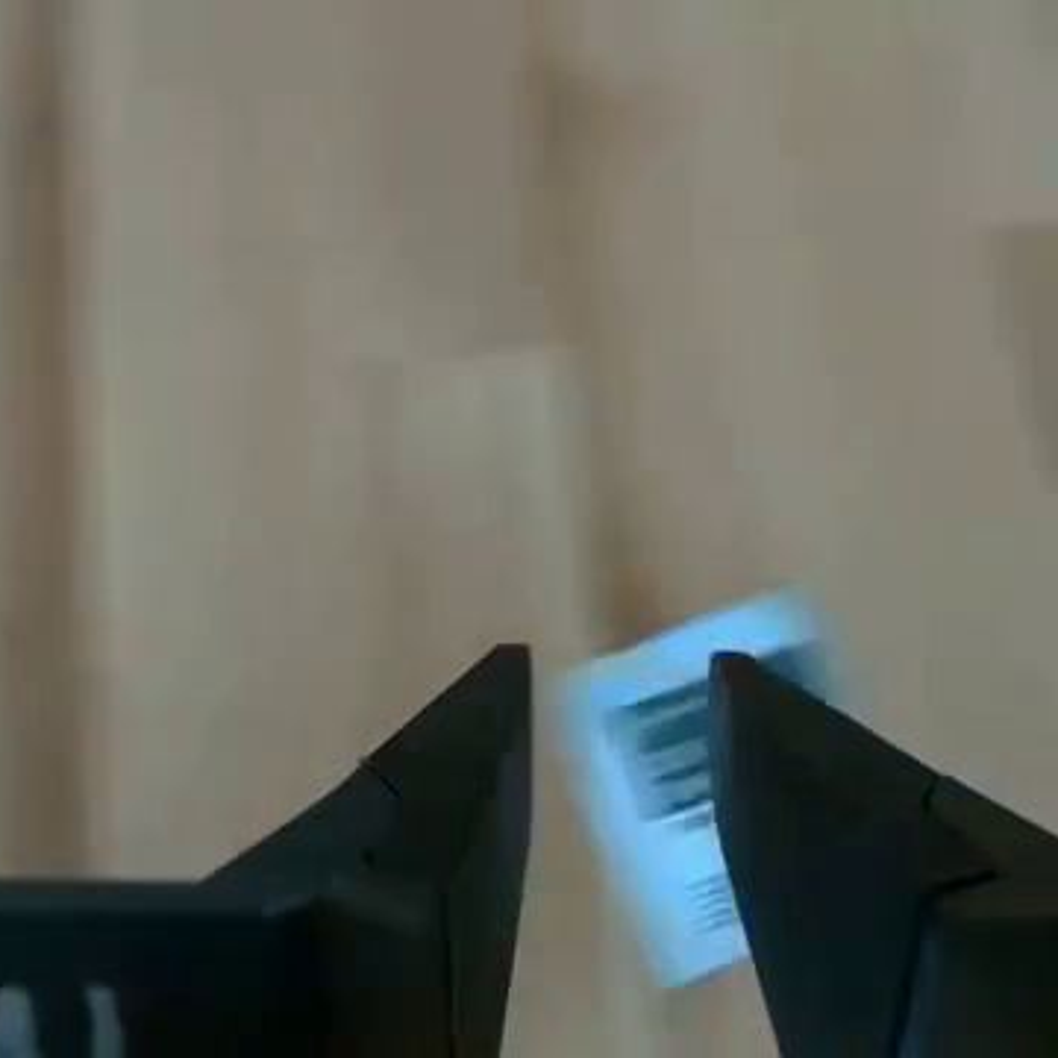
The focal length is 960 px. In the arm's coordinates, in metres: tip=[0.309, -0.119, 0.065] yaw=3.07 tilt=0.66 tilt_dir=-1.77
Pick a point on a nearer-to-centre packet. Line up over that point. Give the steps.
Nearer-to-centre packet: at (677, 780)
Where the gripper would land: (576, 749)
Error right in the picture: about 0.017 m
Error up in the picture: about -0.005 m
Picture right, in the arm's axes = (cos(yaw), sin(yaw)) = (cos(3.07), sin(3.07)) = (-0.997, 0.072)
Picture up, in the arm's axes = (-sin(yaw), cos(yaw)) = (-0.072, -0.997)
Move = error right * picture right + error up * picture up = 0.017 * (-0.997, 0.072) + (-0.005) * (-0.072, -0.997) = (-0.017, 0.006) m
New position = tip + move = (0.309, -0.119) + (-0.017, 0.006) = (0.292, -0.113) m
Distance to move = sqrt((-0.017)^2 + 0.006^2) = 0.018 m
Lined up before the move (within 0.02 m)? 0.018 < 0.02, so yes
